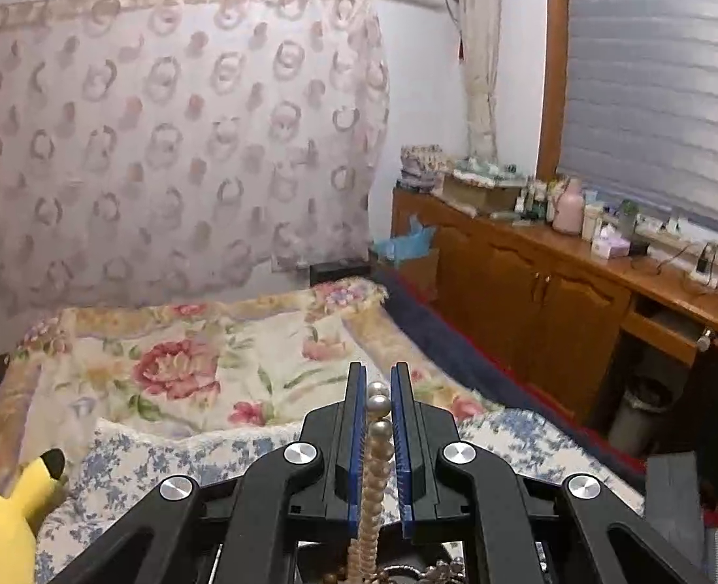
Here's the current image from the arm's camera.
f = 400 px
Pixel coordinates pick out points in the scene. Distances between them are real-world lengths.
Distance of the spot at pixel (328, 114) relative to the spot at pixel (181, 38)? 0.88 metres
What depth does the camera see the spot at pixel (703, 447) at? 0.58 metres
Is the spot at pixel (335, 16) less than 1 metre from the camera? Reply YES or NO. NO
what depth is the spot at pixel (179, 159) at 1.75 metres
From this vantage point, how far off is the spot at pixel (577, 168)? 1.72 metres
Are the camera and the spot at pixel (354, 137) separated by more than 1 metre? Reply YES or NO. YES
